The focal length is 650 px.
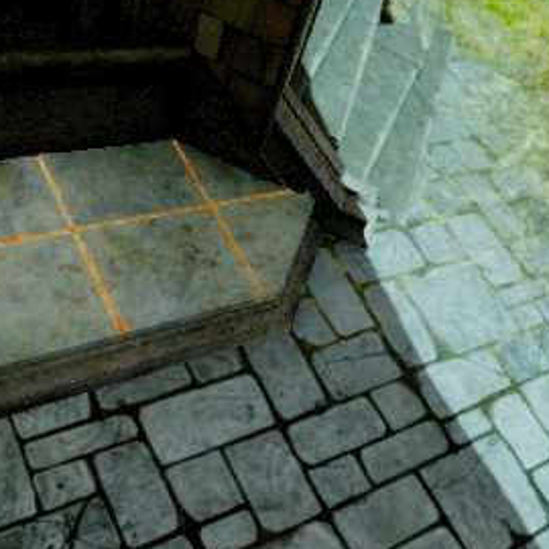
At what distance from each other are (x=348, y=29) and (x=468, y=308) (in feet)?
11.2

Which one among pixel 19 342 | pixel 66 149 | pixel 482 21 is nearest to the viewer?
pixel 19 342

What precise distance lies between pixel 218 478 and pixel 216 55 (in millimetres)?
3108

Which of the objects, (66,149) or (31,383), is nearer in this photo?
(31,383)

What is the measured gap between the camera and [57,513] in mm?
3814

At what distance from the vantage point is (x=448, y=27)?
8.82 m

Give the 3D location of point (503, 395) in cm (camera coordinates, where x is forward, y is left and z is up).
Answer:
(541, -194, -105)

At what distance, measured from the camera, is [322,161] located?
591cm

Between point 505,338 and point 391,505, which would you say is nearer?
point 391,505

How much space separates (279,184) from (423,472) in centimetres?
268

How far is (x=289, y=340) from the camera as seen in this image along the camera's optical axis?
512cm

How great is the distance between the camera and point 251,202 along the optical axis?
18.1 feet

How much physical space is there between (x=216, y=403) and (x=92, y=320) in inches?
40.7

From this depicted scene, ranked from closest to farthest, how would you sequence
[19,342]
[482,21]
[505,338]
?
[19,342] → [505,338] → [482,21]

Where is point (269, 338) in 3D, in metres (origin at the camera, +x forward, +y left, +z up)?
(5.07, 0.04, -0.53)

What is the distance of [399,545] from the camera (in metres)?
4.30

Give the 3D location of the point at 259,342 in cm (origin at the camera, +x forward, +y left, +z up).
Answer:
(502, 12, -55)

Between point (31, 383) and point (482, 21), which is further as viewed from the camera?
point (482, 21)

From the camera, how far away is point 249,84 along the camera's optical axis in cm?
522

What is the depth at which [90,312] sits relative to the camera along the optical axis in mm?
4423

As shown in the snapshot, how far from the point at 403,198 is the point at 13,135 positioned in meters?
3.52

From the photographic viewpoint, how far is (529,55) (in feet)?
29.2

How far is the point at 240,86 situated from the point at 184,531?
131 inches
